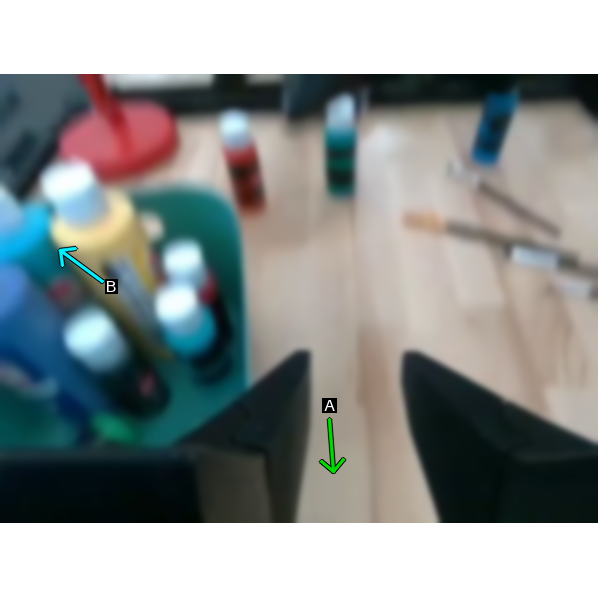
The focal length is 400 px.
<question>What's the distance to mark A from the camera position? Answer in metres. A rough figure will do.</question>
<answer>0.28 m</answer>
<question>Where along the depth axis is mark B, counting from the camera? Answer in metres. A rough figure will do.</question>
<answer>0.24 m</answer>
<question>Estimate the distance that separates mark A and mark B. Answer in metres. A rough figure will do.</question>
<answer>0.22 m</answer>
